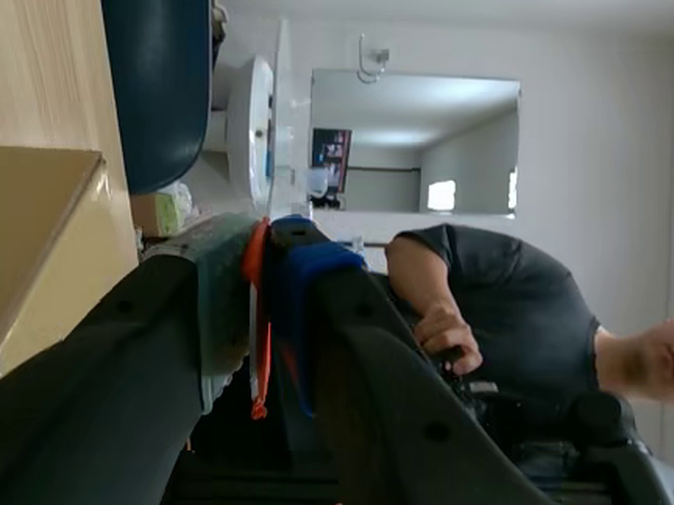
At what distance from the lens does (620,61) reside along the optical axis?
2.700 meters

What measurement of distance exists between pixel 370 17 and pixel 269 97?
1.975ft

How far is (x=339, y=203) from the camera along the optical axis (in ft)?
9.615

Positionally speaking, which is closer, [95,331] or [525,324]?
[95,331]

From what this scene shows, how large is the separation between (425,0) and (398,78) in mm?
371

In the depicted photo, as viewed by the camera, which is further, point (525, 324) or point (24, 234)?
point (525, 324)

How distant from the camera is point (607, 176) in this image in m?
2.740

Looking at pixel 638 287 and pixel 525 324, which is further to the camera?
pixel 638 287

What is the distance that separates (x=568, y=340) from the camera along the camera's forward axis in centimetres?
112.1

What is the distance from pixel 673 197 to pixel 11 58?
2.933 meters

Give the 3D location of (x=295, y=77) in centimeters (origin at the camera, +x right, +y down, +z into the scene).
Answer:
(-18.6, -78.9, 270.6)

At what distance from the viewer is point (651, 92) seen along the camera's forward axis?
2712 millimetres

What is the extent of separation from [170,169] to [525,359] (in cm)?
73.7

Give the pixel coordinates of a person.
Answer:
(500, 321)

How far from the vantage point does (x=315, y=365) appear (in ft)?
0.330

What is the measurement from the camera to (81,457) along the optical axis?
2.70 inches

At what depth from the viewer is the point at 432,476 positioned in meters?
0.062

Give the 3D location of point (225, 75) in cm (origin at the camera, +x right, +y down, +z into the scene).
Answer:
(-49.2, -78.1, 264.4)
